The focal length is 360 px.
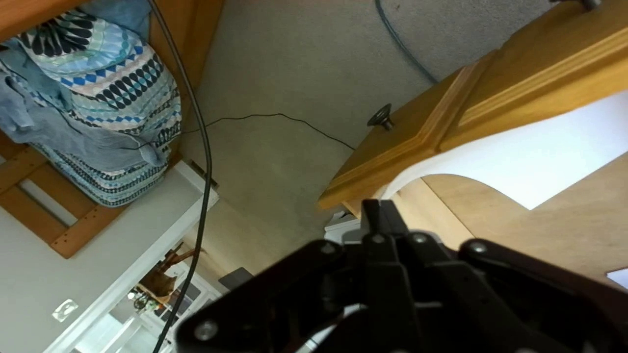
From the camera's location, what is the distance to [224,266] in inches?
183.23

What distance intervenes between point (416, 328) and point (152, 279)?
17.981 ft

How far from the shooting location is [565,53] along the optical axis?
194 mm

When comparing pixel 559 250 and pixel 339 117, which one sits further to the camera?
pixel 339 117

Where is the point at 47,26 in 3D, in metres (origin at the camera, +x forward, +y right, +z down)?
(0.723, -0.538, -0.306)

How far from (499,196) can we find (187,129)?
7.509 ft

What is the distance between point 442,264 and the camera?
0.104 metres

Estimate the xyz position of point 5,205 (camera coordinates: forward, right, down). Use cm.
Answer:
(217.0, -187.0, 16.5)

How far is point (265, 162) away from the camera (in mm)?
2046

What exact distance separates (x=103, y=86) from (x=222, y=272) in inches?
175.81

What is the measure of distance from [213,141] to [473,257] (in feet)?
7.400

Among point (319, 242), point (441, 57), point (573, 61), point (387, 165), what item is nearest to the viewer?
point (319, 242)

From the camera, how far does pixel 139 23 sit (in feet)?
2.763

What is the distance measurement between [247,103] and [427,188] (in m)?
1.403

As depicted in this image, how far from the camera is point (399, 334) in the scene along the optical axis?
75mm

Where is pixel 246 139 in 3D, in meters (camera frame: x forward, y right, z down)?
(1.993, -0.387, -0.216)

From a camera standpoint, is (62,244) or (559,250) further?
(62,244)

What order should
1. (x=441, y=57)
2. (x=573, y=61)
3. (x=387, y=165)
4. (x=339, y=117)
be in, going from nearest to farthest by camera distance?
1. (x=573, y=61)
2. (x=387, y=165)
3. (x=441, y=57)
4. (x=339, y=117)

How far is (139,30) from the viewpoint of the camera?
0.861 meters

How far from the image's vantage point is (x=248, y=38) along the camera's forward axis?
141.2 cm

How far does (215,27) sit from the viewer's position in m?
1.432

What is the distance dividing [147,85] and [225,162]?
1373 mm

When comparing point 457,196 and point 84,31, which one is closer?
point 457,196
